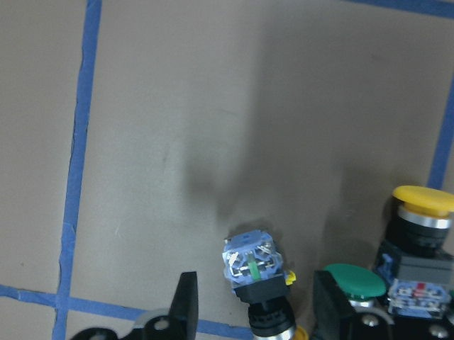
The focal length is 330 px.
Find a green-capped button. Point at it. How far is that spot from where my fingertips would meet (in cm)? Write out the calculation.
Where the fingertips would meet: at (254, 289), depth: about 16.0 cm
Green-capped button: at (358, 282), depth: about 19.1 cm
Ahead = object depth - fingertip depth = 19.1 - 16.0 = 3.1 cm
Right of the fingertips: about 6.3 cm
Down from the fingertips: about 0.8 cm
Total distance = sqrt(ahead^2 + right^2 + down^2) = sqrt(3.1^2 + 6.3^2 + 0.8^2) = 7.1 cm
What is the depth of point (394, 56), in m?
0.20
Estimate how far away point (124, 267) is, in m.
0.22
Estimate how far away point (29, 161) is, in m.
0.21
